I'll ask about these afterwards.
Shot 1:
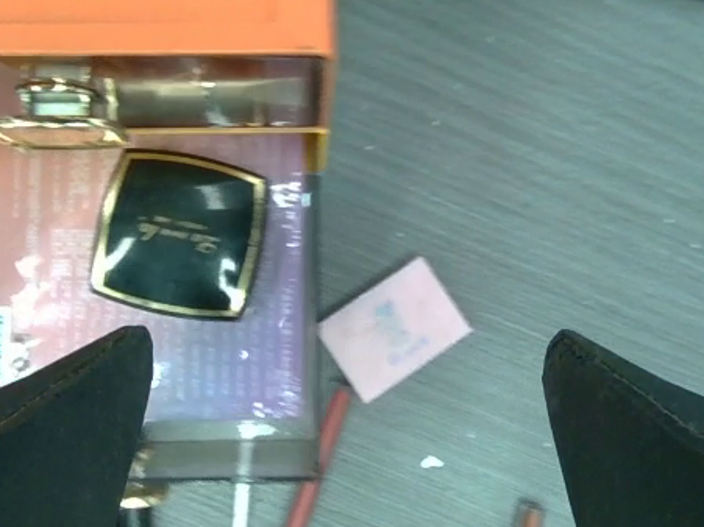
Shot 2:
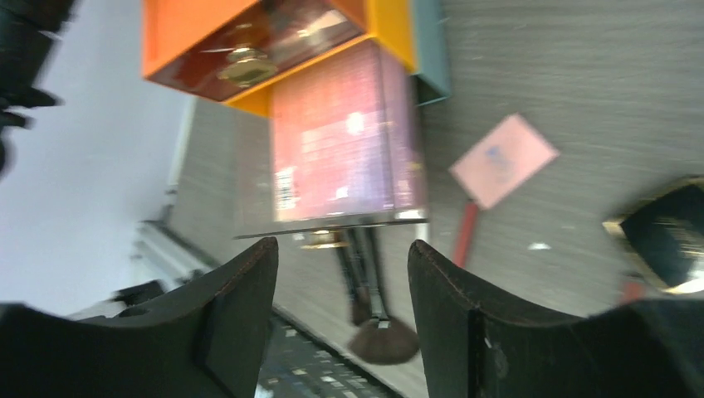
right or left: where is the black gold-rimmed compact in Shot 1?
Left
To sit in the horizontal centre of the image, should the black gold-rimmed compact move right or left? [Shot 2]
Left
